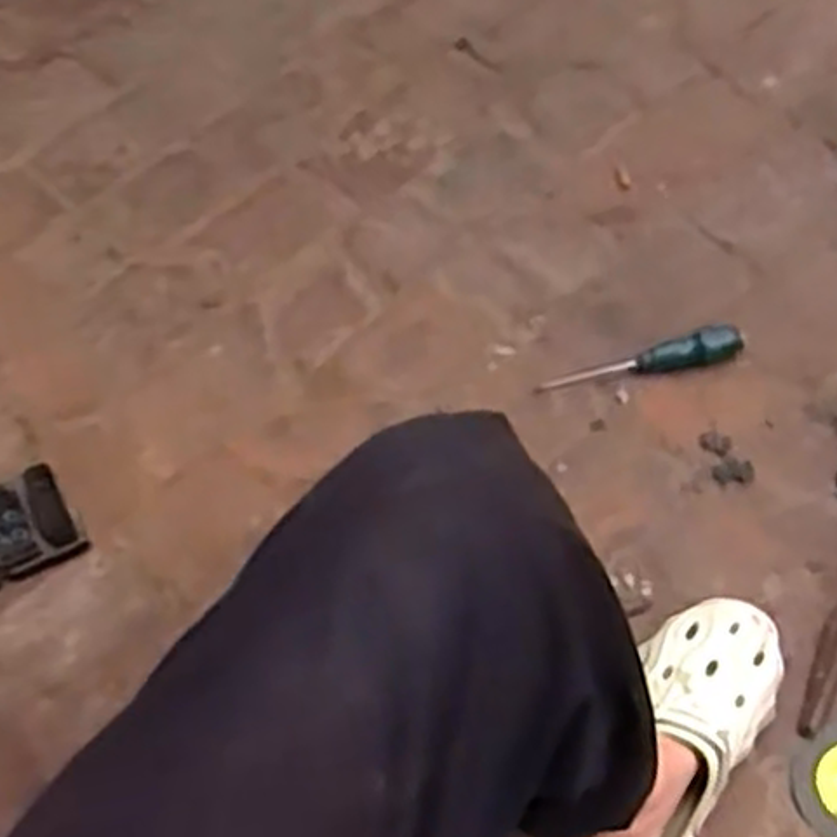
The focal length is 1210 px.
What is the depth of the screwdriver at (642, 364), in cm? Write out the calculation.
Edge pixels: (541, 392), (736, 327)
Real span parallel to the image plane: about 19.0 cm
Span in pixels = sqrt((736 - 541)^2 + (392 - 327)^2) = 206 px
Distance = focal length * real span / span in pixels = 1210 * 19.0 / 206 = 111.6 cm
